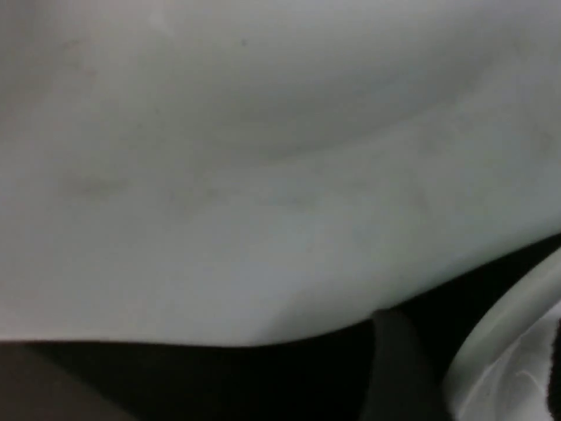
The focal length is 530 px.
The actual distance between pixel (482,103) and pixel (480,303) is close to 45 mm.
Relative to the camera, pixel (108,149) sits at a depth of 95 mm.
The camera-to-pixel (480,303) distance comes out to 116 mm.
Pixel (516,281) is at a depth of 113 mm.
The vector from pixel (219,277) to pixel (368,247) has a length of 31 mm.
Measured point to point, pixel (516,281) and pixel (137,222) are 80 mm apart.
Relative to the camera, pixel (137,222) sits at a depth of 100 mm.
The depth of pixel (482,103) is 97 mm.
